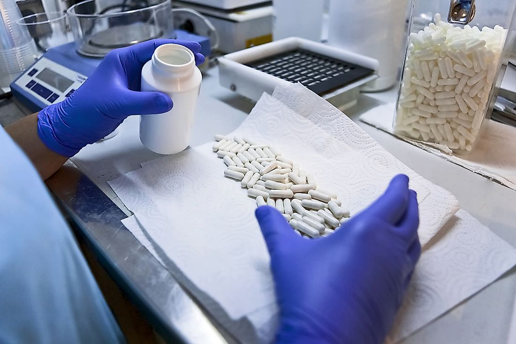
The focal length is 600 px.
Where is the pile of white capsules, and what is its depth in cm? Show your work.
Location: (281, 185)
Opposite edges: (215, 138), (338, 227)
Apparent size = √((338 − 215)² + (227 − 138)²) = 152 px
Real size ≈ 14.8 cm
Distance = focal length × real size / apparent size = 600 × 14.8 / 152 = 58.4 cm
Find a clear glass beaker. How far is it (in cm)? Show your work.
Location: (47, 29)
Opposite edges: (18, 20), (72, 38)
Apparent size = √((72 − 18)² + (38 − 20)²) = 57 px
Real size ≈ 8.0 cm
Distance = focal length × real size / apparent size = 600 × 8.0 / 57 = 84.2 cm
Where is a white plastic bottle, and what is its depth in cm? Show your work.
Location: (182, 93)
Opposite edges: (165, 153), (176, 45)
Apparent size = √((176 − 165)² + (153 − 45)²) = 109 px
Real size ≈ 10.7 cm
Distance = focal length × real size / apparent size = 600 × 10.7 / 109 = 58.9 cm
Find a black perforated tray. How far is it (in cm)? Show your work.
Location: (311, 70)
Opposite edges: (246, 63), (373, 72)
Apparent size = √((373 − 246)² + (72 − 63)²) = 127 px
Real size ≈ 15.8 cm
Distance = focal length × real size / apparent size = 600 × 15.8 / 127 = 74.6 cm
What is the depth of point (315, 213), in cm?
56.2
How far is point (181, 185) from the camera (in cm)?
59.5
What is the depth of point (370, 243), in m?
0.475
